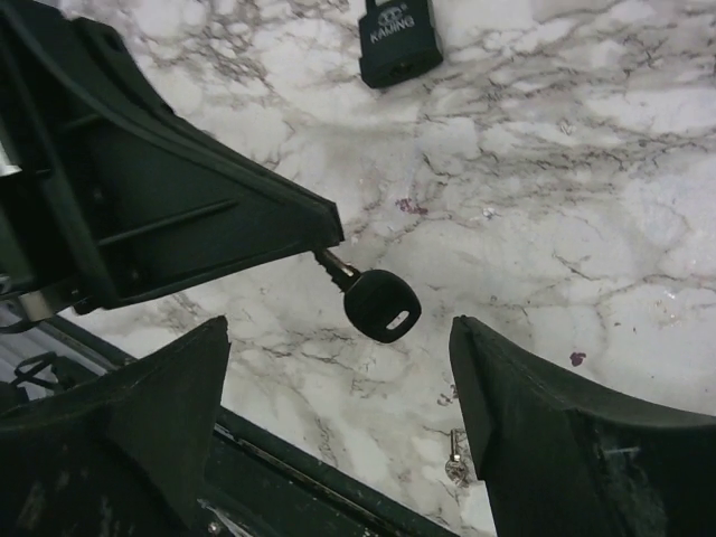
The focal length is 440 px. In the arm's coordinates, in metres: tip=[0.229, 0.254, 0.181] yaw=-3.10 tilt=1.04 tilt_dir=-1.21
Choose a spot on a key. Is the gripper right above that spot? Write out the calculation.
Key: pixel (382, 303)
Where the gripper would land: (369, 327)
Offset right in the image: about 0.004 m
Offset up in the image: about 0.008 m
Image right, in the arm's axes = (cos(yaw), sin(yaw)) = (cos(-3.10), sin(-3.10)) = (-0.999, -0.042)
Image up, in the arm's axes = (-sin(yaw), cos(yaw)) = (0.042, -0.999)
Move = offset right * image right + offset up * image up = 0.004 * (-0.999, -0.042) + 0.008 * (0.042, -0.999) = (-0.004, -0.008) m
New position = tip + move = (0.229, 0.254) + (-0.004, -0.008) = (0.225, 0.246) m
Distance to move = sqrt((-0.004)^2 + (-0.008)^2) = 0.009 m
Lined up (within 0.02 m)? 0.009 < 0.02, so yes
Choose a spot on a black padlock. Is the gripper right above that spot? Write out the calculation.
Black padlock: pixel (399, 44)
Where the gripper would land: (369, 327)
Offset right in the image: about -0.030 m (measured in the arm's xy plane; from this camera angle, the point appears right of the landing spot)
Offset up in the image: about 0.182 m
Image right, in the arm's axes = (cos(yaw), sin(yaw)) = (cos(-3.10), sin(-3.10)) = (-0.999, -0.042)
Image up, in the arm's axes = (-sin(yaw), cos(yaw)) = (0.042, -0.999)
Move = offset right * image right + offset up * image up = -0.030 * (-0.999, -0.042) + 0.182 * (0.042, -0.999) = (0.038, -0.181) m
New position = tip + move = (0.229, 0.254) + (0.038, -0.181) = (0.267, 0.073) m
Distance to move = sqrt(0.038^2 + (-0.181)^2) = 0.185 m
Lined up (within 0.02 m)? 0.185 >= 0.02, so no
